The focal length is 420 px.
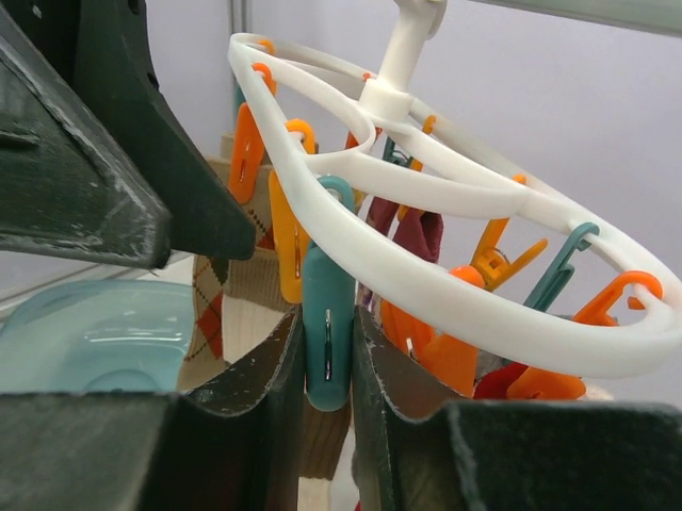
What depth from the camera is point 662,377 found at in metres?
0.447

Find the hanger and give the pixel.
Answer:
[447,287]

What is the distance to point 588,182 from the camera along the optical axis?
0.435 m

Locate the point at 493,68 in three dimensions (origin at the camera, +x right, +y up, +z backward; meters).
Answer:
(0.173, 0.215, -0.468)

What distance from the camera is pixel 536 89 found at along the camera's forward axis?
443mm

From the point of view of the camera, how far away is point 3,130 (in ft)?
0.301

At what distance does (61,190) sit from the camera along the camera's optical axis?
92 mm

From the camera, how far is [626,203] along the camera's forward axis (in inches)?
16.38

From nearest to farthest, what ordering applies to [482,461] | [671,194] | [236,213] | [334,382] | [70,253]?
[482,461], [70,253], [334,382], [236,213], [671,194]

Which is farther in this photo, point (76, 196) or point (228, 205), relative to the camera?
point (228, 205)

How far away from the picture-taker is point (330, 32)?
24.47 inches

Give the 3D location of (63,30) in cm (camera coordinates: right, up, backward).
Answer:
(-9.6, 7.9, -14.3)

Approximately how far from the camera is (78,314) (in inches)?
24.12

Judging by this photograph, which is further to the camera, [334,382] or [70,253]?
[334,382]

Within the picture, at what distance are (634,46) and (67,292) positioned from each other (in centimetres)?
76.6

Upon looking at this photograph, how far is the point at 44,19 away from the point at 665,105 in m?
0.458

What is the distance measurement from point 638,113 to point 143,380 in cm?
63.6

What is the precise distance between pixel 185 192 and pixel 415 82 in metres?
0.472
